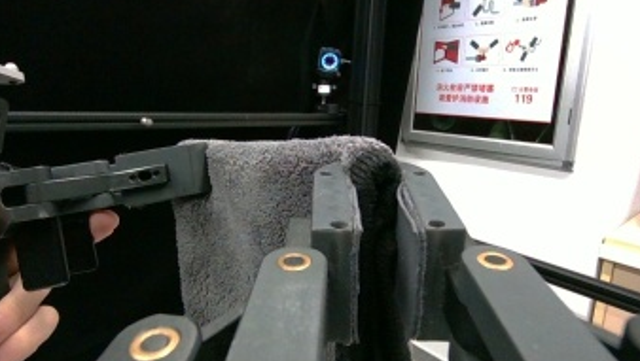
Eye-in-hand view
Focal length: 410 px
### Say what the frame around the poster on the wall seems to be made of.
Silvery metal, it seems

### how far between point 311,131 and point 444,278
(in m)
1.372

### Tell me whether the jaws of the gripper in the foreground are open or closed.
Mostly closed, with a small gap

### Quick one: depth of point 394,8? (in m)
1.340

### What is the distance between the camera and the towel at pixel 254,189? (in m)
0.160

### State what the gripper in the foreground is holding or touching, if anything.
The gripper is holding the edge of a grey towel between its jaws.

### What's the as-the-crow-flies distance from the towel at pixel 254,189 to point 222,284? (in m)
0.053

